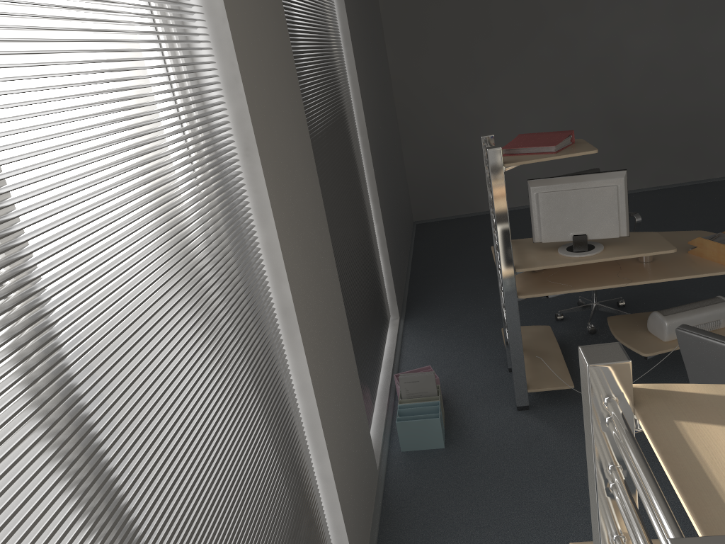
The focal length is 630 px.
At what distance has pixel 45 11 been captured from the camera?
132cm

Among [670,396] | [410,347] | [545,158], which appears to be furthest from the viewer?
[410,347]

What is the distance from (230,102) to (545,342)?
292 centimetres

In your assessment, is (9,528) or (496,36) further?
(496,36)

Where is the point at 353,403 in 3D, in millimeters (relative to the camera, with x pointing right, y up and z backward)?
(-42, -619, -2961)

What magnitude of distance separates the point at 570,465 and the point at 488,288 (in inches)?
101

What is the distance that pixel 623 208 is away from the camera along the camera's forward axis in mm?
3403

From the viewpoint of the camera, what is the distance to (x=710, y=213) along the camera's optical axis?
6.44m

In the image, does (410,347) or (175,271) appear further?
(410,347)

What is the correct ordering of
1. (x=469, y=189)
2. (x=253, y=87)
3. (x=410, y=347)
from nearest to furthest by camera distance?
1. (x=253, y=87)
2. (x=410, y=347)
3. (x=469, y=189)

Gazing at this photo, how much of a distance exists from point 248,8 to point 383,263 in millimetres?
3114

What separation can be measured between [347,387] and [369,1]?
4583 millimetres

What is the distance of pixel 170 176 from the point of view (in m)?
1.54

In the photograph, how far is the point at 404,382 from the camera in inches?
147

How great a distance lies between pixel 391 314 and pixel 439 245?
2.06m

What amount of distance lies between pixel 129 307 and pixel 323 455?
52.0 inches

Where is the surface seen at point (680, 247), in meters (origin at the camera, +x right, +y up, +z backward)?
(1.89, 0.15, -3.73)

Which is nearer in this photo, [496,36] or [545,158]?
[545,158]

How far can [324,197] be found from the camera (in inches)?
128

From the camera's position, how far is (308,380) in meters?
2.28

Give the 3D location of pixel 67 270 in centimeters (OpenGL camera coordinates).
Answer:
(-51, 0, -108)

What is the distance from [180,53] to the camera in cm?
187

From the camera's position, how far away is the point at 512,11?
7151mm
